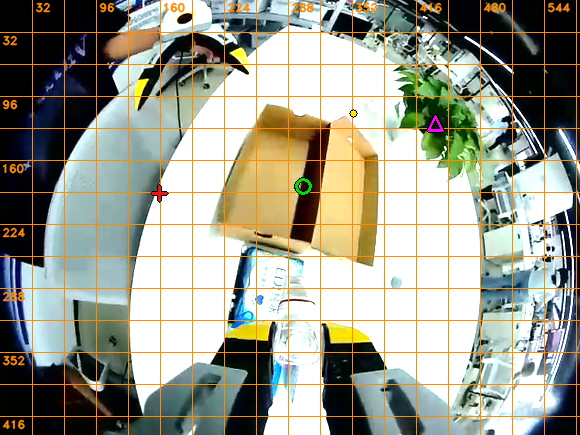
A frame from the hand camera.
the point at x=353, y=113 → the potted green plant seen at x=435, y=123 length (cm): 28.0
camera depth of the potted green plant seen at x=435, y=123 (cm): 35.9
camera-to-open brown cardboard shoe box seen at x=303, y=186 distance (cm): 41.4
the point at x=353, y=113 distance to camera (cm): 53.6
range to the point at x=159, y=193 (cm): 32.9
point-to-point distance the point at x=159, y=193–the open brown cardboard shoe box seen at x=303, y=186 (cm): 32.6
